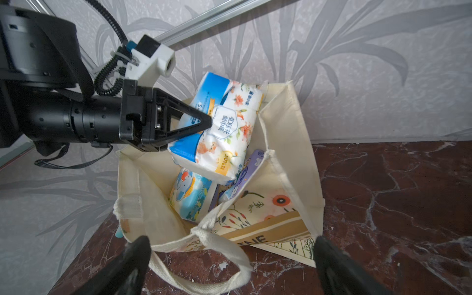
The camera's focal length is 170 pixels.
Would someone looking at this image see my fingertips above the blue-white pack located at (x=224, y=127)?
no
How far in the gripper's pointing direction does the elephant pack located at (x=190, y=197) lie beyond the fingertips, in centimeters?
18.3 centimeters
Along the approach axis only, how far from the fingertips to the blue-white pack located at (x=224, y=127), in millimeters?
152 millimeters
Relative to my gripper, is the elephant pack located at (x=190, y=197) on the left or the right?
left
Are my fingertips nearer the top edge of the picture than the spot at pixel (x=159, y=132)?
no
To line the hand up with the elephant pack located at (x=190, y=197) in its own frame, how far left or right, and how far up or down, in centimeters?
left: 7.9 centimeters; down: 13.2 centimeters
